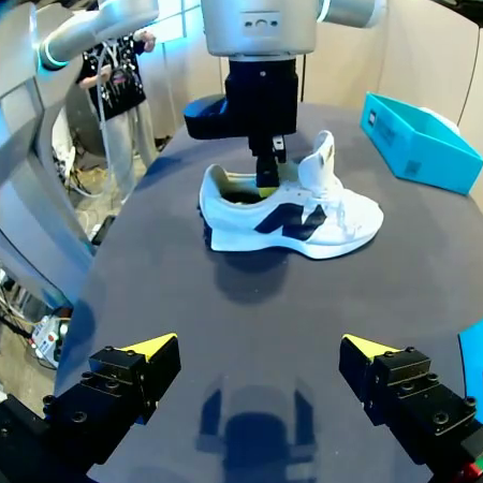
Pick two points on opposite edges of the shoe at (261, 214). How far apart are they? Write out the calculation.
Actual size ≈ 20.9 cm
Opposite edges: (211, 230), (347, 188)
Size in the image = √((347 − 211)² + (230 − 188)²) = 142 px
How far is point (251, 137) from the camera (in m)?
0.203
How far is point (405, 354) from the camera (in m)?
0.072
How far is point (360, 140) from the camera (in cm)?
60.0
